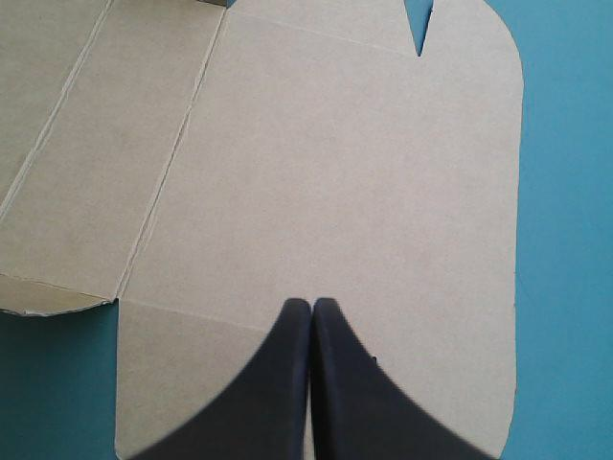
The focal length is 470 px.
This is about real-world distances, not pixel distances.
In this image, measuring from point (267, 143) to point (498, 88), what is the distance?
0.22 m

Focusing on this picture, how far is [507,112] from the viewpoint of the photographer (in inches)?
16.92

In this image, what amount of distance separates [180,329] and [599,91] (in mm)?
431

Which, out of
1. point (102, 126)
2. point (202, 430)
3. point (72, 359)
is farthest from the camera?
point (102, 126)

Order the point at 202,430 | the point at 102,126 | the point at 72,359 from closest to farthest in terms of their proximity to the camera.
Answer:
the point at 202,430
the point at 72,359
the point at 102,126

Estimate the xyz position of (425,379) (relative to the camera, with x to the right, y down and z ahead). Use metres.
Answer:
(0.084, 0.121, 0.333)

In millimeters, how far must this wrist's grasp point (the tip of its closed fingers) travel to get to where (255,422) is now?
55

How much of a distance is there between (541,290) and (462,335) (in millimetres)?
77

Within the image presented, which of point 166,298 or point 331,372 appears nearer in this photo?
point 331,372

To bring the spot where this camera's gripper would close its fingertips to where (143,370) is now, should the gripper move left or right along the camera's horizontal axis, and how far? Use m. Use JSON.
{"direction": "left", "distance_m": 0.108}

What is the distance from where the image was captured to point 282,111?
15.81 inches

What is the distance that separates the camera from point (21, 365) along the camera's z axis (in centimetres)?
30.5

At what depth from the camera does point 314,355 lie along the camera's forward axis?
98 mm

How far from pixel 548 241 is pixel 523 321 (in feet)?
0.23

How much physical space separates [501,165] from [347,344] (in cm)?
35.7

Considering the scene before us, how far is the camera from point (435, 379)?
334mm

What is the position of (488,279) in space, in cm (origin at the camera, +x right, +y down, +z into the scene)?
(14.2, 5.5, 36.7)

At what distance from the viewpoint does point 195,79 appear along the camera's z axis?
404mm

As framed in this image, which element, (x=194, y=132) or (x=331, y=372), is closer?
(x=331, y=372)

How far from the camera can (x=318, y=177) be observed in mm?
382

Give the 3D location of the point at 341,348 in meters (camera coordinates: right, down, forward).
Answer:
(0.007, 0.027, 0.092)

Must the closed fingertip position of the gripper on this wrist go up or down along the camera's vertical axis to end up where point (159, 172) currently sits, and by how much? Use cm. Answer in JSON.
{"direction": "up", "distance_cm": 5.9}

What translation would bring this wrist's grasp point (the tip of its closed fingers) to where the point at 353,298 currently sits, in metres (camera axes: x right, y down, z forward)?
(0.034, 0.035, 0.226)

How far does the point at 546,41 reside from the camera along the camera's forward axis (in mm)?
468

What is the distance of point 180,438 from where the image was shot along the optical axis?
0.06 metres

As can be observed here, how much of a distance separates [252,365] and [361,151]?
324 mm

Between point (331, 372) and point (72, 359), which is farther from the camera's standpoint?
point (72, 359)
